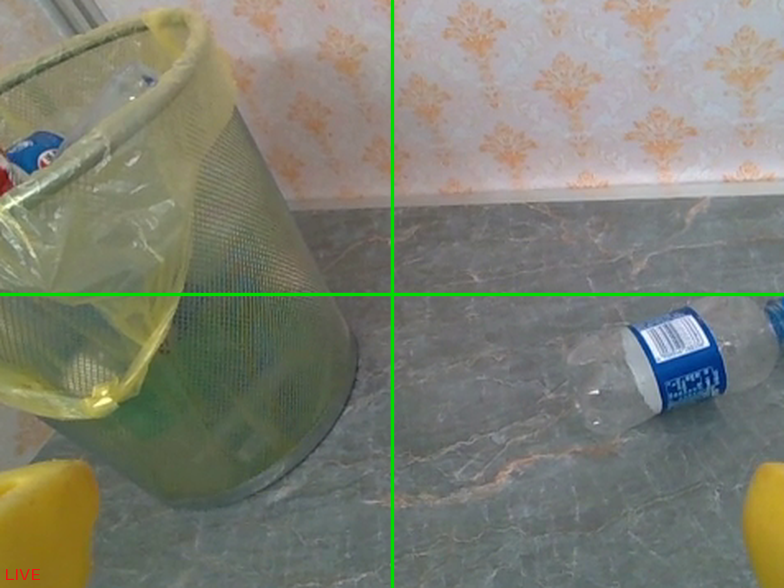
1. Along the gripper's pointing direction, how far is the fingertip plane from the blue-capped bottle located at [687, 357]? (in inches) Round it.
10 in
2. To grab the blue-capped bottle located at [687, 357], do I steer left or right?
right
